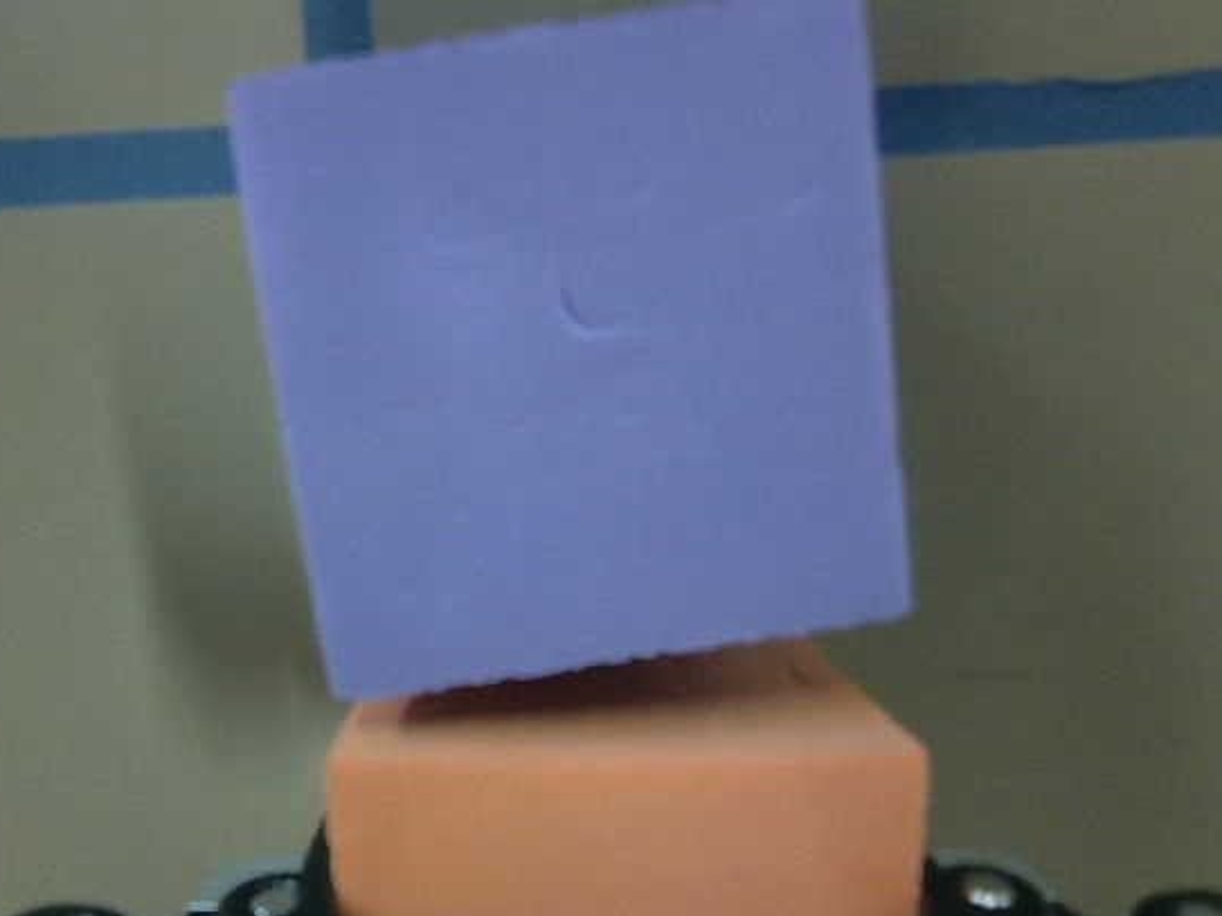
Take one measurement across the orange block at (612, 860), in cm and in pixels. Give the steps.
Physical size ≈ 5.8 cm
Edges: (334, 860), (921, 860)
Size in pixels = 921 − 334 = 587 px
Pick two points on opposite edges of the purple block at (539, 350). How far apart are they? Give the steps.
Physical size ≈ 5.7 cm
Edges: (276, 392), (886, 296)
Size in pixels = √((886 − 276)² + (392 − 296)²) = 618 px
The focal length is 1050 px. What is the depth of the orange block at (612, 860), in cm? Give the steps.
Distance = focal length × physical size / size in pixels = 1050 × 5.8 / 587 = 10.4 cm
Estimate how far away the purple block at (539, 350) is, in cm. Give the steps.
Distance = focal length × physical size / size in pixels = 1050 × 5.7 / 618 = 9.7 cm
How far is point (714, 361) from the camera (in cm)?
9.7
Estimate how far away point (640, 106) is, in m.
0.093
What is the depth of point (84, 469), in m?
0.162
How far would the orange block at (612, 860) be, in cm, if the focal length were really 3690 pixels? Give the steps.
Distance = focal length × physical size / size in pixels = 3690 × 5.8 / 587 = 36.5 cm
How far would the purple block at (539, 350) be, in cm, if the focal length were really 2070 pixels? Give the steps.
Distance = focal length × physical size / size in pixels = 2070 × 5.7 / 618 = 19.1 cm
